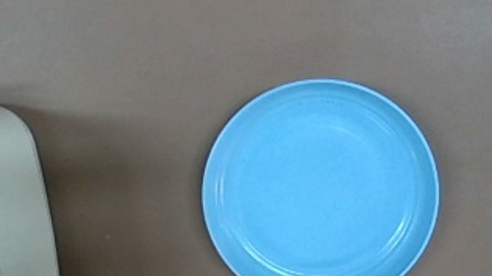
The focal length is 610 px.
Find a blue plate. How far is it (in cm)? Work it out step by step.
Position in the image: (320, 189)
Endpoints: (202, 194), (438, 194)
Apparent span = 438 - 202 = 236 px
Physical span ~ 20.0 cm
Depth = focal length * physical span / apparent span = 610 * 20.0 / 236 = 51.7 cm
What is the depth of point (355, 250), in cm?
53.2
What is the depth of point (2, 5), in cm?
52.3
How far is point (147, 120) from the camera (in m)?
0.533
